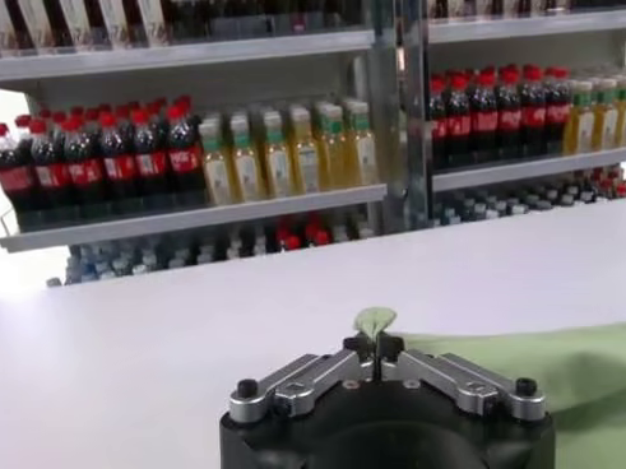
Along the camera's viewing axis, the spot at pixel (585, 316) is thirty-two centimetres out.
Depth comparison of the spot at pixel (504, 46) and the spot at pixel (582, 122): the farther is the spot at pixel (504, 46).
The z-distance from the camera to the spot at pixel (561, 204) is one hundred twenty-two centimetres.
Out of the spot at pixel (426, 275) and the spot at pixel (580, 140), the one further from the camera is the spot at pixel (580, 140).
